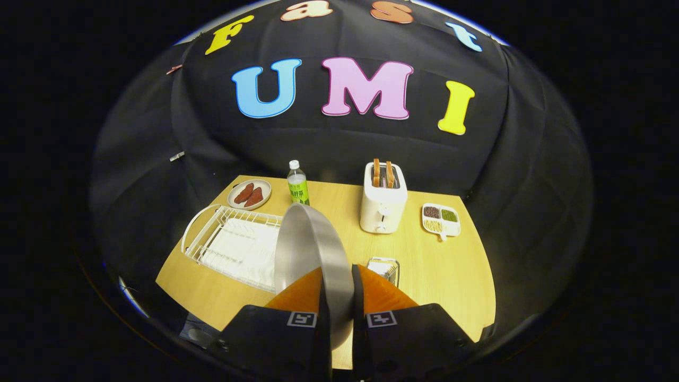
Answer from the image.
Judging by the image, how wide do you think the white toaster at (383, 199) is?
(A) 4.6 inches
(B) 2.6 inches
A
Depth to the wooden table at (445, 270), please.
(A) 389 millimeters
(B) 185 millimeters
A
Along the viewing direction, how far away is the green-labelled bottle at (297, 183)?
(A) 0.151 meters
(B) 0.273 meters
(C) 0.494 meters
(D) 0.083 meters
C
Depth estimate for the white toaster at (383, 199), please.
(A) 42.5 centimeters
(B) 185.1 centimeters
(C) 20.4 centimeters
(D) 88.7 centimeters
A
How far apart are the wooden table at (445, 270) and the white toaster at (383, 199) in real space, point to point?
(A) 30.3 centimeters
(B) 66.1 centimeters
A
